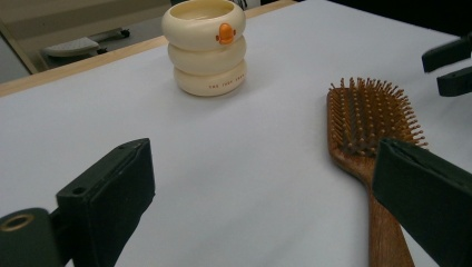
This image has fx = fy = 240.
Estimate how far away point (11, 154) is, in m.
0.264
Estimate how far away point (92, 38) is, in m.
1.840
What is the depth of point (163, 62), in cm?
39.8
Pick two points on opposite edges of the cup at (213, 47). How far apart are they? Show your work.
True span ≈ 9.5 cm
Edges: (169, 49), (245, 47)
Span in the image = sqrt((245 - 169)^2 + (49 - 47)^2) = 76 px
